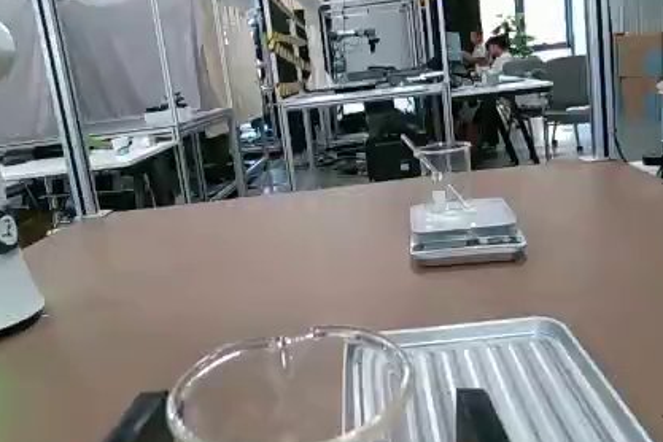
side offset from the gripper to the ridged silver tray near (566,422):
16 cm to the right.
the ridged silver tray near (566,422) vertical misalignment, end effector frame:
14 cm down.
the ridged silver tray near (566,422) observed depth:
42 cm.
